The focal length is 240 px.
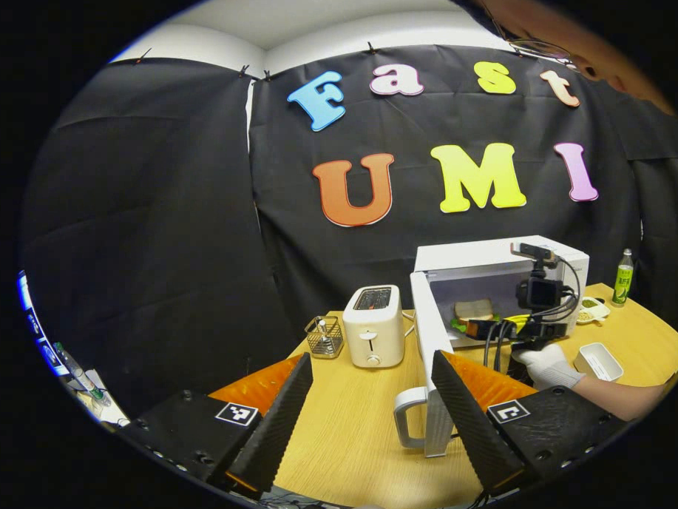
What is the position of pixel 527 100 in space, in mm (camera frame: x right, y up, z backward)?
(745, 752, -536)

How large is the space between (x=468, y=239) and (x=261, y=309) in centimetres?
82.1

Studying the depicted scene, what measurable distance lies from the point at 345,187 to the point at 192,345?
0.828 meters

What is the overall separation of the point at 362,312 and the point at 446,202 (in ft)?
1.835

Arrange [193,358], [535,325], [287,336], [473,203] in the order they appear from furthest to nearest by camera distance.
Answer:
1. [287,336]
2. [473,203]
3. [193,358]
4. [535,325]

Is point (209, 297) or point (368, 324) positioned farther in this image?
point (209, 297)

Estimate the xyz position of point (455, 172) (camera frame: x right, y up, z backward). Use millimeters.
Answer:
(410, 339, -728)

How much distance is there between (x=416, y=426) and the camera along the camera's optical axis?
0.270 metres

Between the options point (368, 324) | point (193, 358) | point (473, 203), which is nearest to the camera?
point (368, 324)

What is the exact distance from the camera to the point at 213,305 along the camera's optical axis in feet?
2.327

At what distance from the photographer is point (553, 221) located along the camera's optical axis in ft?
1.983

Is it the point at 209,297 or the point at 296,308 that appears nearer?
the point at 209,297

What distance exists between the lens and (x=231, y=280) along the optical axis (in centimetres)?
77.0

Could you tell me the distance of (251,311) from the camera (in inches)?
32.21

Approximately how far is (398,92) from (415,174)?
41.8 centimetres

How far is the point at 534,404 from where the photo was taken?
0.164 ft

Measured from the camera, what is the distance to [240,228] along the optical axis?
31.59 inches

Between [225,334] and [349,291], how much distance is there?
1.618 ft

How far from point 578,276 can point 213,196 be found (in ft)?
3.432

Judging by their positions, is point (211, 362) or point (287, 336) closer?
point (211, 362)

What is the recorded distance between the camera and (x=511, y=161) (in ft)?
2.119

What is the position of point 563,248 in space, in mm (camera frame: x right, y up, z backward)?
(501, 16, -355)

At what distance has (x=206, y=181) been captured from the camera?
2.264 ft
